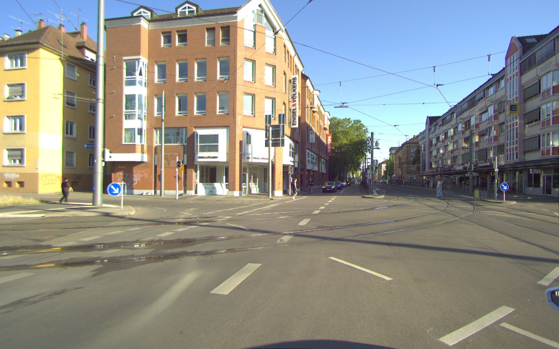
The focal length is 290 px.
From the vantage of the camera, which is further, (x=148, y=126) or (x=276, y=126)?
(x=148, y=126)

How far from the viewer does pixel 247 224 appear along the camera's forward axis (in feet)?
30.7

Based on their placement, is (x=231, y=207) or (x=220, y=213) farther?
(x=231, y=207)

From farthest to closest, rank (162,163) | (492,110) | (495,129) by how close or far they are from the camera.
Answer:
(492,110), (495,129), (162,163)

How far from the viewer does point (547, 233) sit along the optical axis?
844 centimetres

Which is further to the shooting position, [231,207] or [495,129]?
[495,129]

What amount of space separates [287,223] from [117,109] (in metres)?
26.4

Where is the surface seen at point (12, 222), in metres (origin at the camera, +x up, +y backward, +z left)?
(-1.48, -9.62, 9.03)

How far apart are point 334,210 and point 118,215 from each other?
9.49m

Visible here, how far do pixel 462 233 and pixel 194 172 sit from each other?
2485cm

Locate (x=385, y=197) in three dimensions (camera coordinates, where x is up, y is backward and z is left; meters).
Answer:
(-1.65, -23.09, -8.34)

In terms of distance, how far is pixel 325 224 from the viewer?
9.93 meters

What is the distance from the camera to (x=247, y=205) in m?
16.5

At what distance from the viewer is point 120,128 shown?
28.5 metres

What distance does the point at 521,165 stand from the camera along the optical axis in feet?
111

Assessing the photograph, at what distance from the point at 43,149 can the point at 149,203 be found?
859 inches

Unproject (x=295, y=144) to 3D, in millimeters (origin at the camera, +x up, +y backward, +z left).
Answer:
(4264, -39136, -1942)

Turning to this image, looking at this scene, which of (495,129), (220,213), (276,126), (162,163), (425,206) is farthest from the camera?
(495,129)

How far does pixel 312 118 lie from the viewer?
52.7 metres

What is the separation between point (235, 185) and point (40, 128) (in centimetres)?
2161

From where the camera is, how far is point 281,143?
26.3 meters

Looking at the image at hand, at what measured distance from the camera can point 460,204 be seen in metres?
17.7

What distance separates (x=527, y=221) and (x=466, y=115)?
49756mm
